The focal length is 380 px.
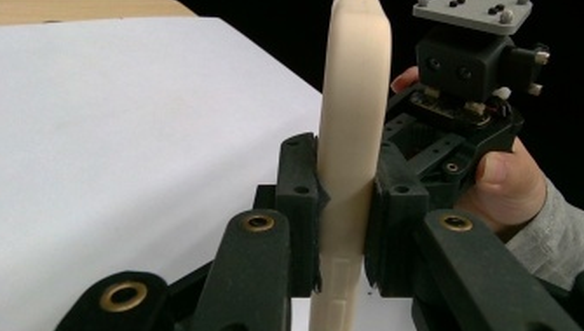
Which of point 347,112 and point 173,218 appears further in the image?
point 173,218

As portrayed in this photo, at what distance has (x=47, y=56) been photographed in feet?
1.180

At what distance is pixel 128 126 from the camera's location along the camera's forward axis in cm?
34.2

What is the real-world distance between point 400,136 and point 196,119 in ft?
0.802

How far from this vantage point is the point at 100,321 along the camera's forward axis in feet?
0.178

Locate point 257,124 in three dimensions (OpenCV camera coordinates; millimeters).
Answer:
(-39, -47, 440)

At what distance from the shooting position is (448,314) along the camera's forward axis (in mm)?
70

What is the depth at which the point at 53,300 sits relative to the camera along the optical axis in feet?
0.705

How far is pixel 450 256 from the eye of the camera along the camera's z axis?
0.207ft

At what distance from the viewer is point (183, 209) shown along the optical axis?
0.990 ft

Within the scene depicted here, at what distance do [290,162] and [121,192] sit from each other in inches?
9.04

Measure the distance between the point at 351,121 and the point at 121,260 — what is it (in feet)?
0.720

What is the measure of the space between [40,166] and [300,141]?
0.241 metres

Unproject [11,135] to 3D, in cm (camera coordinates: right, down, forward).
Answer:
(-20.1, -2.2, 28.1)

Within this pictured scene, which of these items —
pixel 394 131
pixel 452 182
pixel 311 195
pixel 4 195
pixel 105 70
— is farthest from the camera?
pixel 105 70

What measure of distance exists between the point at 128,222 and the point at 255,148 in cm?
16.2

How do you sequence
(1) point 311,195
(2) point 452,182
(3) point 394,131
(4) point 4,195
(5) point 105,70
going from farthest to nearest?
(5) point 105,70 → (4) point 4,195 → (3) point 394,131 → (2) point 452,182 → (1) point 311,195

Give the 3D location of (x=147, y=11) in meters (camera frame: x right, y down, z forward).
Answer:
(-0.208, -0.224, 0.558)

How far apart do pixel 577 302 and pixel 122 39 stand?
47.6 cm

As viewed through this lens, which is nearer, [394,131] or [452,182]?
[452,182]

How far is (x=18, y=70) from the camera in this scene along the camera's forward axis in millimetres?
330

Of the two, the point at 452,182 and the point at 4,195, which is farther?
the point at 4,195

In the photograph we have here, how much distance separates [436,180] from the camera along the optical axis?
18.1 centimetres
